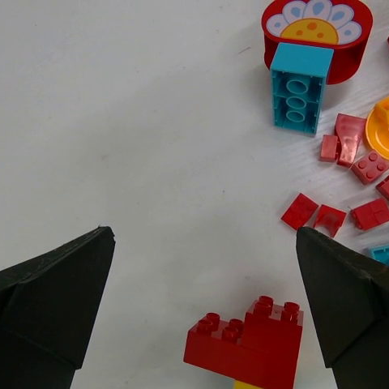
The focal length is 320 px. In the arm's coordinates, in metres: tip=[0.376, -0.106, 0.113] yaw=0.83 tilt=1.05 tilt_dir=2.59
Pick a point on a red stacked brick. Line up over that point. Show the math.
Red stacked brick: at (245, 345)
Going straight down, the gripper lands at: (246, 235)
Error right in the picture ≈ 0.011 m
Error up in the picture ≈ -0.061 m
Picture right, in the arm's axes = (cos(yaw), sin(yaw)) = (cos(0.83), sin(0.83)) = (0.675, 0.738)
Picture up, in the arm's axes = (-sin(yaw), cos(yaw)) = (-0.738, 0.675)
Move = error right * picture right + error up * picture up = 0.011 * (0.675, 0.738) + (-0.061) * (-0.738, 0.675) = (0.052, -0.033) m
Target = tip + move = (0.376, -0.106) + (0.052, -0.033) = (0.428, -0.139) m
Distance to move = sqrt(0.052^2 + (-0.033)^2) = 0.062 m
Already lined up (within 0.02 m)? 0.062 >= 0.02, so no
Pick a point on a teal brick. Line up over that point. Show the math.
Teal brick: at (300, 88)
Going straight down, the gripper lands at: (246, 235)
Error right in the picture ≈ 0.046 m
Error up in the picture ≈ 0.087 m
Picture right, in the arm's axes = (cos(yaw), sin(yaw)) = (cos(0.83), sin(0.83)) = (0.675, 0.738)
Picture up, in the arm's axes = (-sin(yaw), cos(yaw)) = (-0.738, 0.675)
Move = error right * picture right + error up * picture up = 0.046 * (0.675, 0.738) + 0.087 * (-0.738, 0.675) = (-0.033, 0.093) m
Target = tip + move = (0.376, -0.106) + (-0.033, 0.093) = (0.343, -0.013) m
Distance to move = sqrt((-0.033)^2 + 0.093^2) = 0.099 m
Already lined up (within 0.02 m)? 0.099 >= 0.02, so no
